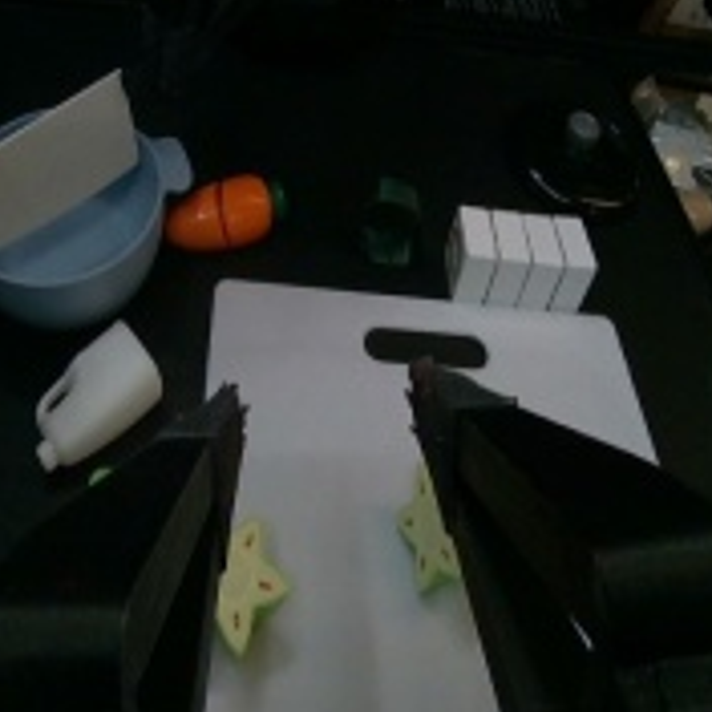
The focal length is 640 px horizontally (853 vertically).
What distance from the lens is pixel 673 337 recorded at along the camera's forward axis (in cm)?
47.6

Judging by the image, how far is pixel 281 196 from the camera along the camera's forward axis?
1.486 ft

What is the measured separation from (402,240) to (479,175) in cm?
11.3

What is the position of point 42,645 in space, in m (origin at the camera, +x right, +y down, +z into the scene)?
(-0.035, 0.024, 0.069)

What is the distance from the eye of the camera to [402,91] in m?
0.568

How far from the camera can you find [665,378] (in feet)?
1.496

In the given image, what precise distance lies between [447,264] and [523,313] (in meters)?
0.060

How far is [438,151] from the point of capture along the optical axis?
0.535 meters

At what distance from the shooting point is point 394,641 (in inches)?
13.15

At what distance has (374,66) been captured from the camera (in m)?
0.579

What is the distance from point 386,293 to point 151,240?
0.163 metres

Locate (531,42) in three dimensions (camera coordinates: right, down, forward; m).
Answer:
(0.179, -0.240, 0.641)

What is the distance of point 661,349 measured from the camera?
468 millimetres

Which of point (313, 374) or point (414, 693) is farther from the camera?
point (313, 374)

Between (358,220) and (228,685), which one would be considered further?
(358,220)

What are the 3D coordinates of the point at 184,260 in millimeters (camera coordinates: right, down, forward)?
(-118, -49, 427)

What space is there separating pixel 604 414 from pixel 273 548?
0.230 m

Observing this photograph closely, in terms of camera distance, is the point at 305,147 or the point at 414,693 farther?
the point at 305,147

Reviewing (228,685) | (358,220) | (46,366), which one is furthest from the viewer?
(358,220)

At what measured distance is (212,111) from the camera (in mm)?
510

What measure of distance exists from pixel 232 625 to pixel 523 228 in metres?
0.288

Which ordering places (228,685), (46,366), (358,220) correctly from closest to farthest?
(228,685) < (46,366) < (358,220)

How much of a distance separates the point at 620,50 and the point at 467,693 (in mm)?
540
